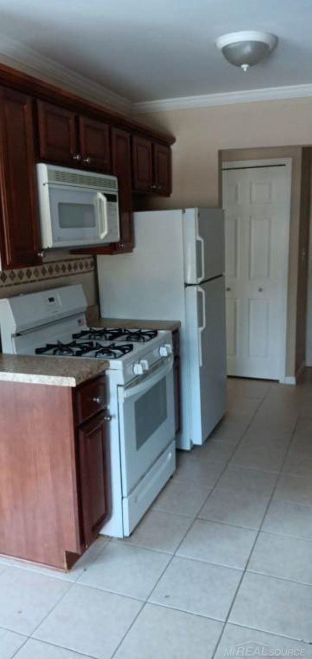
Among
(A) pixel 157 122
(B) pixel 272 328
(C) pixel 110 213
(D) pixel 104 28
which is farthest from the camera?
(B) pixel 272 328

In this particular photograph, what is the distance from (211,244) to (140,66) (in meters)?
1.13

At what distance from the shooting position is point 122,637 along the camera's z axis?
1.95m

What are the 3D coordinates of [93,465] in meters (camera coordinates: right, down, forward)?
(-0.28, 0.61, 2.34)

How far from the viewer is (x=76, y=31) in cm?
245

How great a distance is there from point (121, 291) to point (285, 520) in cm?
172

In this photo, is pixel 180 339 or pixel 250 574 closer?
pixel 250 574

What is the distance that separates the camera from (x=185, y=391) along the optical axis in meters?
3.42

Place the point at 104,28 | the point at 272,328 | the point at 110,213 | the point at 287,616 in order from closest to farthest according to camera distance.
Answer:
the point at 287,616 → the point at 104,28 → the point at 110,213 → the point at 272,328

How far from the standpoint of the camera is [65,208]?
2525mm

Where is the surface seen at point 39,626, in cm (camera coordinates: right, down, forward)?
(-45, 114, 201)

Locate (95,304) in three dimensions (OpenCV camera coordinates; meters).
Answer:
(-0.41, -0.17, 3.57)

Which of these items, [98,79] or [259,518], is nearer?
[259,518]

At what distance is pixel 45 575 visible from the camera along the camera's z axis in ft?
7.57

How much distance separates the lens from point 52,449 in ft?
7.26

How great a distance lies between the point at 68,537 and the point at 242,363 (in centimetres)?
310

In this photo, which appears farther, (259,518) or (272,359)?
(272,359)

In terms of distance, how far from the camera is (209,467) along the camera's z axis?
327cm

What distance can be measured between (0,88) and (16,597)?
2.09 metres

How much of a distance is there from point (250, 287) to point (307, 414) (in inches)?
54.2

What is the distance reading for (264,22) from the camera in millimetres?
2385

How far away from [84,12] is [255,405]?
3097 mm

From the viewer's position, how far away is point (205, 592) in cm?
217
